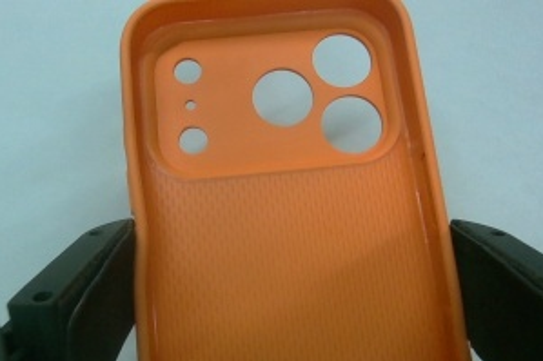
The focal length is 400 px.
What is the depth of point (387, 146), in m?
0.092
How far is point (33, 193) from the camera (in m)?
0.151
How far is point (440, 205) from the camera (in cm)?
8.6
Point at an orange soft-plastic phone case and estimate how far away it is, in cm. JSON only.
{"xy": [302, 334], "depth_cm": 8.7}
